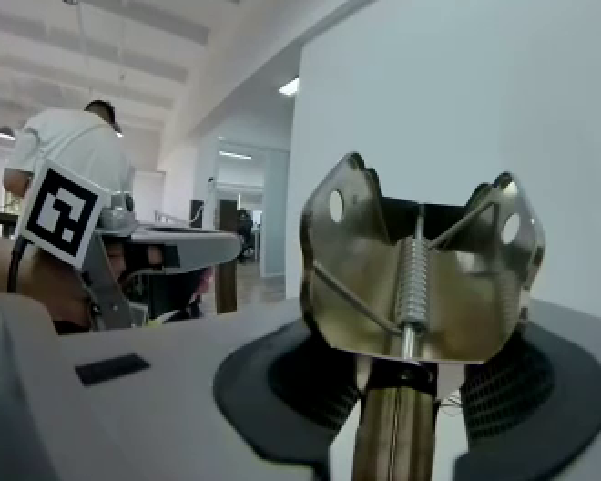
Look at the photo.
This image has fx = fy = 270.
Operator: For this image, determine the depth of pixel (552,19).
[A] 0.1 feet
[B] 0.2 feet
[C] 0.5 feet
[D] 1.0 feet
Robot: D
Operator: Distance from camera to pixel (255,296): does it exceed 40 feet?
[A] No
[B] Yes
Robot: A
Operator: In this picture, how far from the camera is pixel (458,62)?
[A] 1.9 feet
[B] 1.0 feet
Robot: A
